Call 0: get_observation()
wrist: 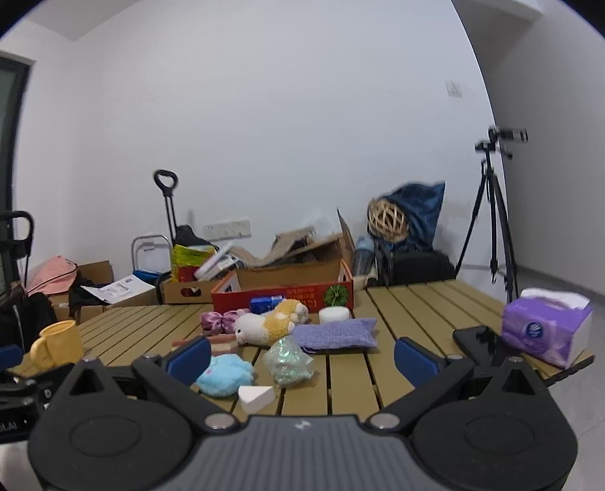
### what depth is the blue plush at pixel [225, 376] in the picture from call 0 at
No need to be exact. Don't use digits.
Thirteen inches.

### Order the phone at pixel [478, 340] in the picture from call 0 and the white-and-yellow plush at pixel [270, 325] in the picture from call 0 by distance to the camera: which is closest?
The phone.

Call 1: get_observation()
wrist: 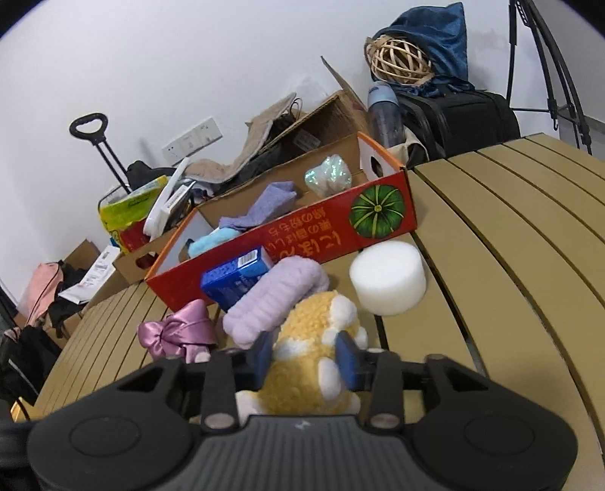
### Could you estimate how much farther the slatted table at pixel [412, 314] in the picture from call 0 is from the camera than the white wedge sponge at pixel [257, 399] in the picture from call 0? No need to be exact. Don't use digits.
Ten inches.

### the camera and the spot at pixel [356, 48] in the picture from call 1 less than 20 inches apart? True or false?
False.

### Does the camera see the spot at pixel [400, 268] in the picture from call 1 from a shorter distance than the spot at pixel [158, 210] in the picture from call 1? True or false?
True.

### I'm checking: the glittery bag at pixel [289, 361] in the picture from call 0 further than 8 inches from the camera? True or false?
True.

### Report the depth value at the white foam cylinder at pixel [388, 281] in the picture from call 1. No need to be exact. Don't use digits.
Eight inches.

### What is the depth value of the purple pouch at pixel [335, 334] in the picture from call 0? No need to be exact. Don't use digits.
Seventeen inches.

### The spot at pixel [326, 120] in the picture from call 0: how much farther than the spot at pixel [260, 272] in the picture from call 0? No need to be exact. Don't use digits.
Sixteen inches.

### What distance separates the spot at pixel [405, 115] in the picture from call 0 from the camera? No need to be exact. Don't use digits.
Forty-six inches.

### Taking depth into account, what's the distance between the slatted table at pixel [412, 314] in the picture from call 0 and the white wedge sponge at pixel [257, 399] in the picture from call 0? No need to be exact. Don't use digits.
Fifteen inches.

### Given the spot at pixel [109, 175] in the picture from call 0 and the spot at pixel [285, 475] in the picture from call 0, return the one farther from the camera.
The spot at pixel [109, 175] in the picture from call 0.

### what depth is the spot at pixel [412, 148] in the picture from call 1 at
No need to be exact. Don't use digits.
Seventeen inches.

